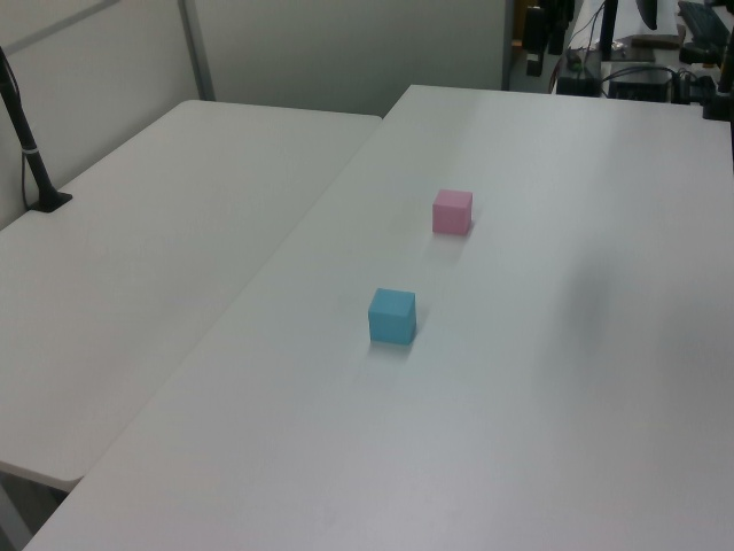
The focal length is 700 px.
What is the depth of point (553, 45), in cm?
109.5
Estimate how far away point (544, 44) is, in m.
1.00
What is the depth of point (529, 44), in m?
1.00
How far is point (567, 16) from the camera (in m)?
1.04
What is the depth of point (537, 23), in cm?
97.3
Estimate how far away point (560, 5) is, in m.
1.02
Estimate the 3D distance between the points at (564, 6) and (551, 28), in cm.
4.7
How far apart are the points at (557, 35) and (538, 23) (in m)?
0.13
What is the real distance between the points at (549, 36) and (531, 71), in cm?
5.5
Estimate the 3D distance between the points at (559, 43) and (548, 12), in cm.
11.1
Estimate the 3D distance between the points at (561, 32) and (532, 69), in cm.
10.1
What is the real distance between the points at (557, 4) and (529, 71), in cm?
10.0
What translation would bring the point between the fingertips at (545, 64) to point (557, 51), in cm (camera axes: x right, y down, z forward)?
2.6, -2.8, 2.2
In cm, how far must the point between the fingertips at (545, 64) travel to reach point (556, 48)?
4.5
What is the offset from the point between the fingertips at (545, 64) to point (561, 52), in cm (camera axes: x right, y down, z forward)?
3.0, -2.6, 2.1
